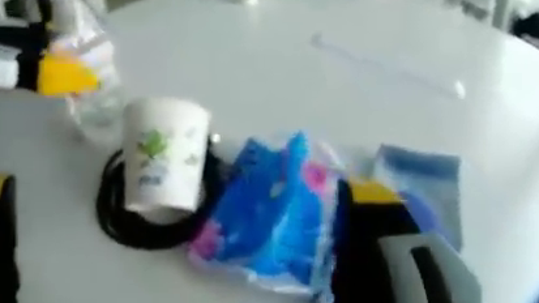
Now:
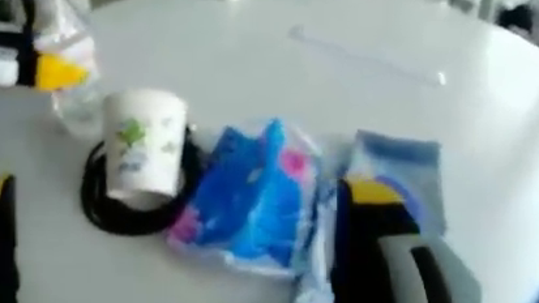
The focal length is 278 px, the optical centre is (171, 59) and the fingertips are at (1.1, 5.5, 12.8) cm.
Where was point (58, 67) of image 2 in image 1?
[67, 70]
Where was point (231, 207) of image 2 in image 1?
[254, 221]
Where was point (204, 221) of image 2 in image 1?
[225, 235]
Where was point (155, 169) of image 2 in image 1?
[176, 182]
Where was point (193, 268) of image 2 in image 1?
[214, 284]
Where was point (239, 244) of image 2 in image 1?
[261, 261]
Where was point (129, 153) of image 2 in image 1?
[151, 165]
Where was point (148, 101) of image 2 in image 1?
[171, 111]
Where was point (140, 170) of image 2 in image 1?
[161, 183]
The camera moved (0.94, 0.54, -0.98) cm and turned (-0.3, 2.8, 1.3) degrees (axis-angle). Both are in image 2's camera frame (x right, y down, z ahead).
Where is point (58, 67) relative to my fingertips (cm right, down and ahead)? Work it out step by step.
In image 1: (67, 70)
Lens distortion: small
Corrected for the turn = (67, 70) rotated by (0.3, -2.8, -1.3) degrees = (52, 71)
Shift in x = 52 - 58 = -6 px, too small to triangulate
Depth ≈ 22.7 cm
Right of the camera ≈ -9.8 cm
Down from the camera ≈ 0.7 cm
Offset = (right, down, depth) - fingertips = (-9.8, 0.7, 22.7) - (1.1, 5.5, 12.8) = (-10.9, -4.8, 9.9) cm
Between the fingers? no
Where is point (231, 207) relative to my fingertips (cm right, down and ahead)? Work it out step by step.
In image 1: (254, 221)
Lens distortion: too large to triangulate
Depth ≈ 18.7 cm
Right of the camera ≈ 4.6 cm
Down from the camera ≈ 11.3 cm
Offset = (right, down, depth) - fingertips = (4.6, 11.3, 18.7) - (1.1, 5.5, 12.8) = (3.5, 5.8, 5.9) cm
Between the fingers? no
